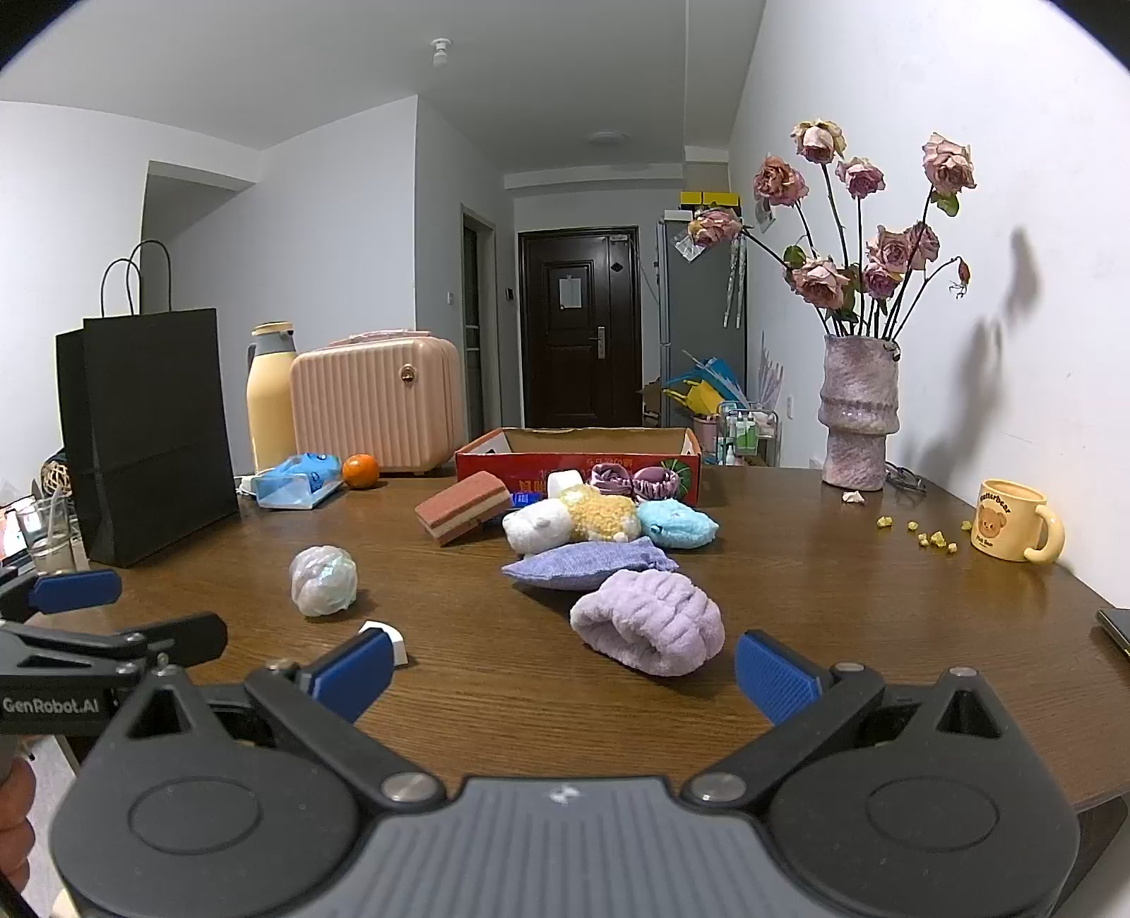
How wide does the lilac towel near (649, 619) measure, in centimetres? About 8.7 centimetres, judging by the image.
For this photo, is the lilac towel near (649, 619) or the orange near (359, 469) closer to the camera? It looks like the lilac towel is nearer.
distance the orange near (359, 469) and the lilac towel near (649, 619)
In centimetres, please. The distance is about 64.8 centimetres.
